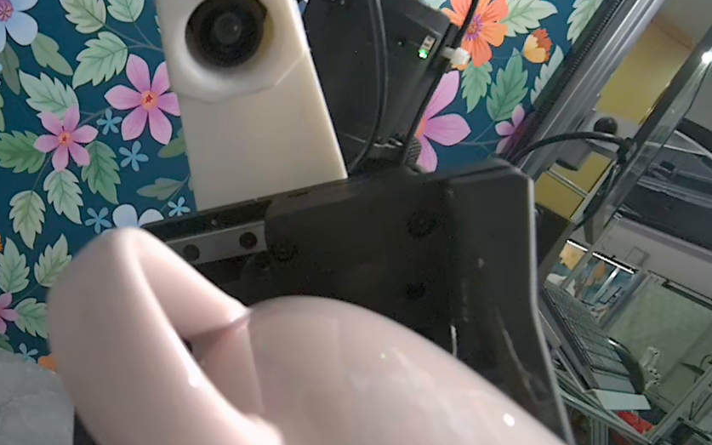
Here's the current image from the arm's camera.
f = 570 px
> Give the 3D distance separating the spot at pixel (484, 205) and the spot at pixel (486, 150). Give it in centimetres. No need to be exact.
68 centimeters
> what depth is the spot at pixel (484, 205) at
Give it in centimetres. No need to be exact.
17 centimeters
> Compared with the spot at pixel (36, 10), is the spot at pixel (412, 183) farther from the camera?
no
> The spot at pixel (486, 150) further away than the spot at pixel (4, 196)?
yes
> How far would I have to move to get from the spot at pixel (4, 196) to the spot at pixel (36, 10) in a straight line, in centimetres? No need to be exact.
20 centimeters
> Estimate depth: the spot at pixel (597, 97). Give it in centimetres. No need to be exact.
86 centimeters
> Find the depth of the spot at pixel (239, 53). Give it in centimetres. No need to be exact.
16 centimeters
